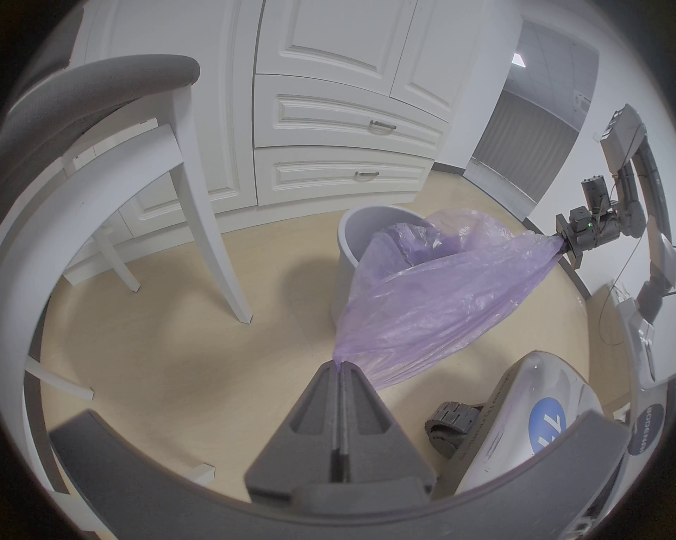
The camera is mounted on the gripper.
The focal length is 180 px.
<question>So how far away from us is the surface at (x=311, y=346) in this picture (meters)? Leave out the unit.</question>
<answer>0.380</answer>
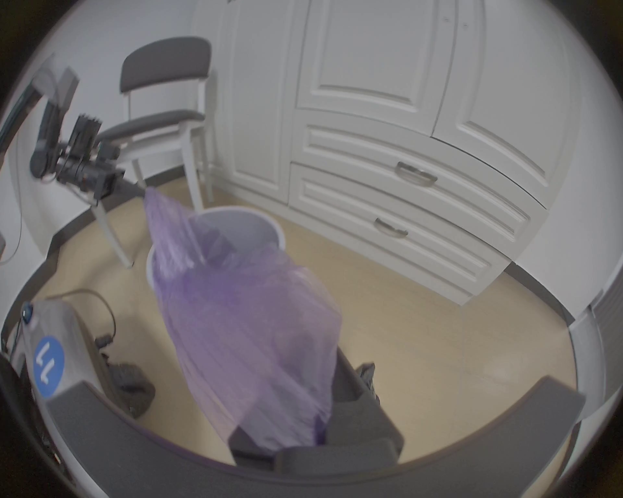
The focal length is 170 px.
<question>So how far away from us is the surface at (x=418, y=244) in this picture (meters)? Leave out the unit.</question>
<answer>0.475</answer>
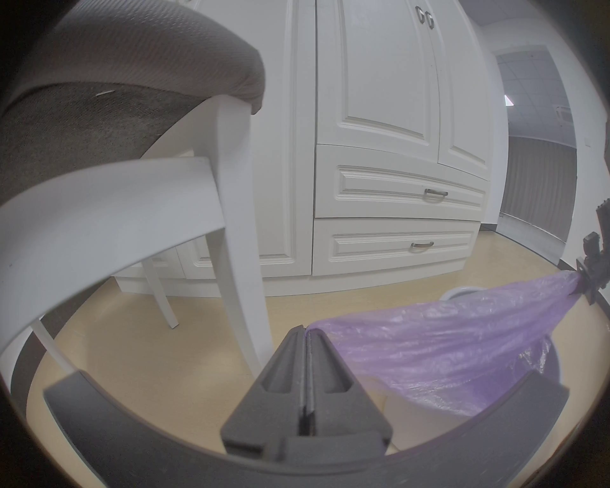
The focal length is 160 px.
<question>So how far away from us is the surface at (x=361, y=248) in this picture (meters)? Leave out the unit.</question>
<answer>0.483</answer>
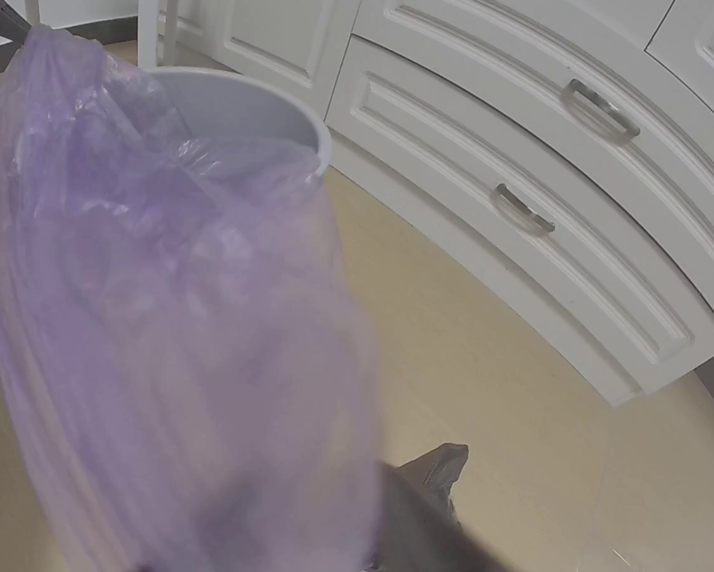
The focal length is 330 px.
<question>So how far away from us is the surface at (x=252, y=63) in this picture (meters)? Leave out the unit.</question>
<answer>0.629</answer>
